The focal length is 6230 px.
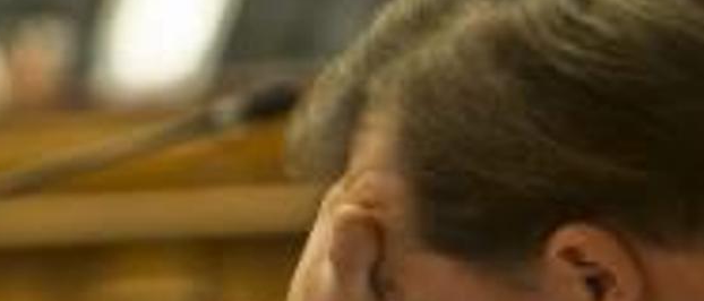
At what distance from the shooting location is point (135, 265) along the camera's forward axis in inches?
389

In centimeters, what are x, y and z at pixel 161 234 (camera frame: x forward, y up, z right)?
(973, -13, -30)

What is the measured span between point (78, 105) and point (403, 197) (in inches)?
298

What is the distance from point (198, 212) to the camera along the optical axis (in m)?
9.60

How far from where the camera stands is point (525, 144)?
3.07 meters

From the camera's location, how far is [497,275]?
3.23m

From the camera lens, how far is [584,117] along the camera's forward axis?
10.0ft

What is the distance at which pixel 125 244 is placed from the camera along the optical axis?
991cm

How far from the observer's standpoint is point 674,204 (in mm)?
3122

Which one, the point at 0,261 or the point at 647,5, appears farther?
the point at 0,261

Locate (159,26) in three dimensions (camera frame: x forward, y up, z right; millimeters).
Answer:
(13108, 261, -406)

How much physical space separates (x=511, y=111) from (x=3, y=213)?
7.08 meters

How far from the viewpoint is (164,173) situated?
32.4ft

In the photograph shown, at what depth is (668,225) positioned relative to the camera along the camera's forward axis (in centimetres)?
314

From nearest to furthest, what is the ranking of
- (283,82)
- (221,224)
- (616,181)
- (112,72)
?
(616,181) < (283,82) < (221,224) < (112,72)

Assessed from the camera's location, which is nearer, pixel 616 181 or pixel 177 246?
pixel 616 181

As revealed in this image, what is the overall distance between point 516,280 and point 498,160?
0.47ft

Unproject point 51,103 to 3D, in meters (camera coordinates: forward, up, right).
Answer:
(11.04, 0.08, -0.53)

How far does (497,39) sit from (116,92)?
7.88m

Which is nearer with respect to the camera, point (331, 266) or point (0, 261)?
point (331, 266)

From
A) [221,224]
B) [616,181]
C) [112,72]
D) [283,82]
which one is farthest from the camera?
[112,72]

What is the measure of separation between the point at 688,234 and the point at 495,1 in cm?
16

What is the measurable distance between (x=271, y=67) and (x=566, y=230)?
8.74 metres
